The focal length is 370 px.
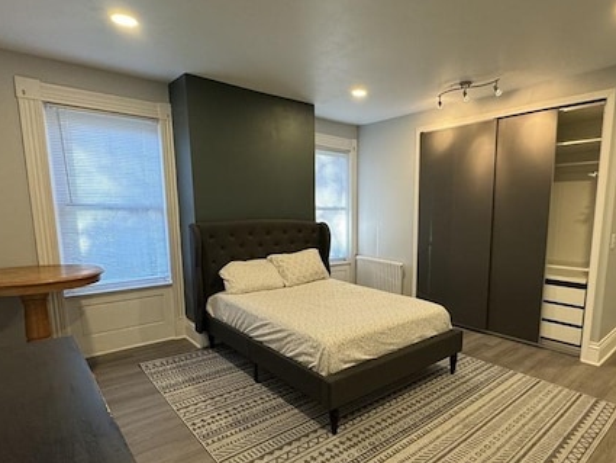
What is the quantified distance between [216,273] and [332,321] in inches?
62.3

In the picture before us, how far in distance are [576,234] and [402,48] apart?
256 centimetres

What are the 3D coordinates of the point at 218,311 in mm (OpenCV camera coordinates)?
(-779, 739, 3430)

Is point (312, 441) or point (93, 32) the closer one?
point (312, 441)

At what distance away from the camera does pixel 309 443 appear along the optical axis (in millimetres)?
2089

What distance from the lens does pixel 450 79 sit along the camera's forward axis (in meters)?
3.32

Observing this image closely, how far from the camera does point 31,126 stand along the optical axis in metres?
3.32

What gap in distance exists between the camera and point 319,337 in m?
2.26

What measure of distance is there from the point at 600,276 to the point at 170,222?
4.04 meters

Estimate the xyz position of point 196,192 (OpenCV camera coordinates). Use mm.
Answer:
(-1003, -340, 3708)

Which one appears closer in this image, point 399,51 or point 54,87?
point 399,51

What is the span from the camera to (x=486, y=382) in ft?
8.73

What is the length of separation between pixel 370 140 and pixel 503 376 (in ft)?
11.5

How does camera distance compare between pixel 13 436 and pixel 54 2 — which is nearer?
pixel 13 436

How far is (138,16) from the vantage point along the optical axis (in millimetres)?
2586

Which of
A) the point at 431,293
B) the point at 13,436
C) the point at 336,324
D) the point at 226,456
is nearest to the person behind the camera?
the point at 13,436

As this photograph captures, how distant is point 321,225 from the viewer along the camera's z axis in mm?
4421

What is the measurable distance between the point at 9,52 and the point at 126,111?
786mm

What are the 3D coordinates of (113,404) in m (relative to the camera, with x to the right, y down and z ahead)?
(-1.34, 1.23, 2.72)

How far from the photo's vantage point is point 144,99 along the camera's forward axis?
3.80 m

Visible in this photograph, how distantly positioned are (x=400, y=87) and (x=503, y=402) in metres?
2.94

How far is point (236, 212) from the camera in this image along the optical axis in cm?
395

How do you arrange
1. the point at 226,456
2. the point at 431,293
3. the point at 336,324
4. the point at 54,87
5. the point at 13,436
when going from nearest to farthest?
the point at 13,436 → the point at 226,456 → the point at 336,324 → the point at 54,87 → the point at 431,293
